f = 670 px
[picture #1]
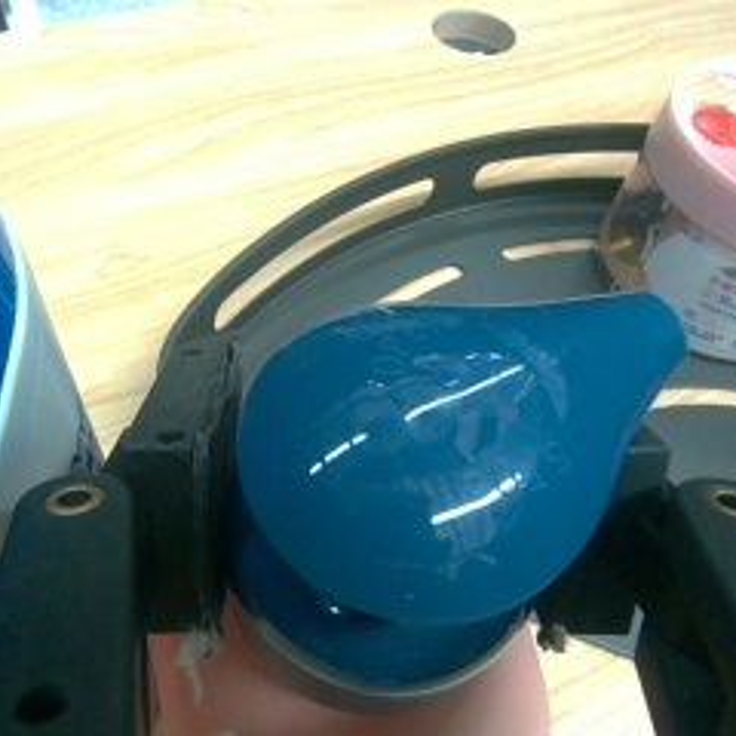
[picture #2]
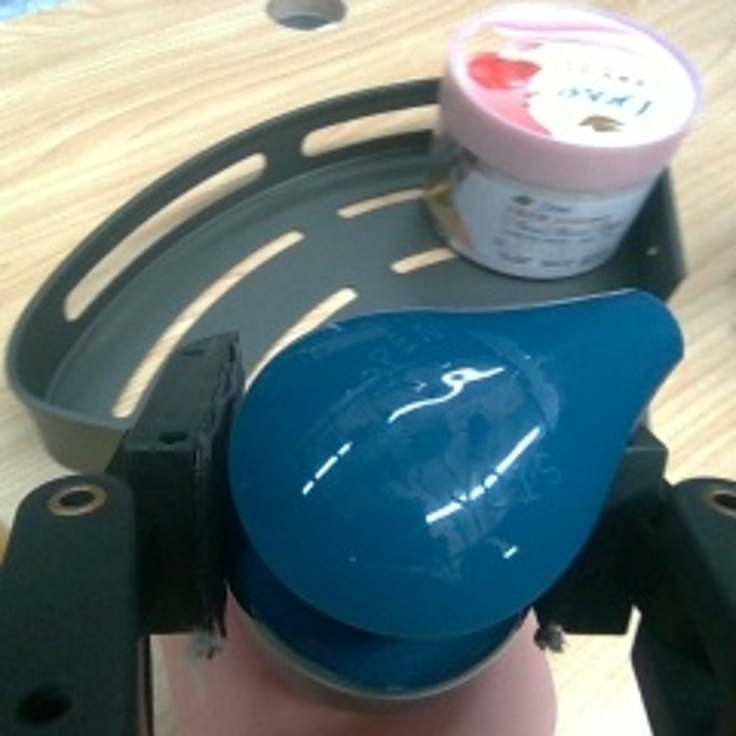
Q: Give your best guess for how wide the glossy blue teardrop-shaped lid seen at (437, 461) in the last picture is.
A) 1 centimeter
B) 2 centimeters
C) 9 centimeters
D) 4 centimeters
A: D) 4 centimeters
